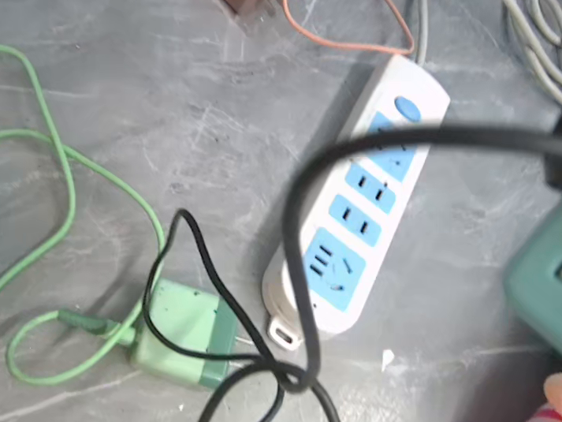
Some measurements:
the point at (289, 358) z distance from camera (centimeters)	29.5
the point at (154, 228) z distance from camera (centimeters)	28.8
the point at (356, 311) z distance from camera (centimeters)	29.0
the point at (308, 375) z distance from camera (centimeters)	28.7
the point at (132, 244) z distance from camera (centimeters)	27.9
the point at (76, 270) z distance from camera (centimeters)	26.3
